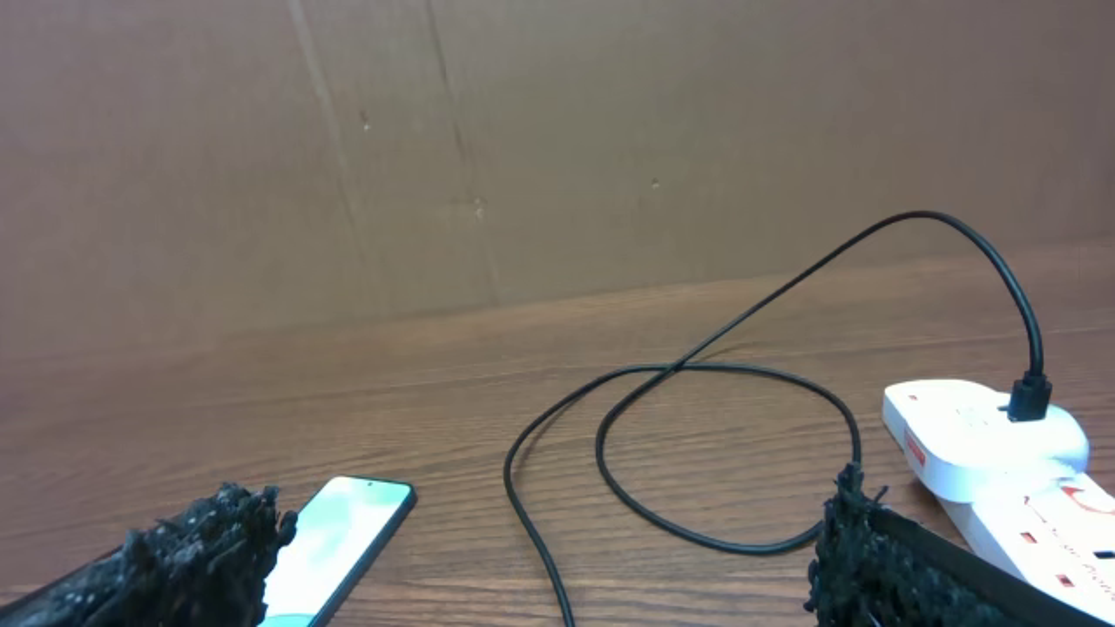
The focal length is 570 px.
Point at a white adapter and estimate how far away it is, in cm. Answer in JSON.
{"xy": [1000, 467], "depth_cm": 26.0}
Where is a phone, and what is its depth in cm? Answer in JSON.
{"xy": [351, 519], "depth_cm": 36.9}
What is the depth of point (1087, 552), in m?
0.24
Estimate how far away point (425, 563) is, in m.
0.34
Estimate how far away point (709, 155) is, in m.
0.57
